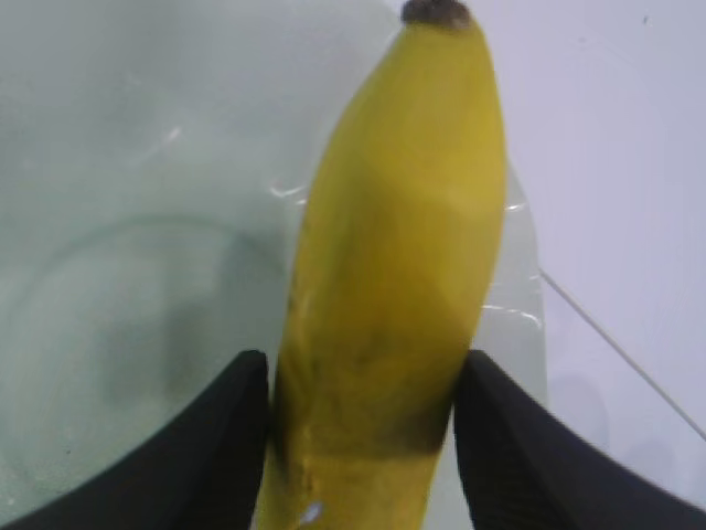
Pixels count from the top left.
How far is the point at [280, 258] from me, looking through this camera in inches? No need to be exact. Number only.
7
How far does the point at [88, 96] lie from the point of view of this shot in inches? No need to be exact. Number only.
5
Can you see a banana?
Yes.
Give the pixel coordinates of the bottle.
Not in view.
